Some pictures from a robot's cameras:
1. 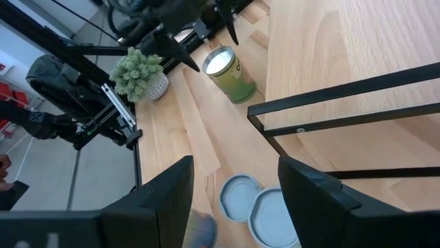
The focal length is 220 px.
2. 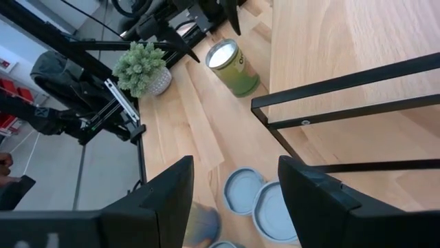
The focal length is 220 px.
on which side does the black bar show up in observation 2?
right
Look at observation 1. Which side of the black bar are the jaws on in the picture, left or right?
left
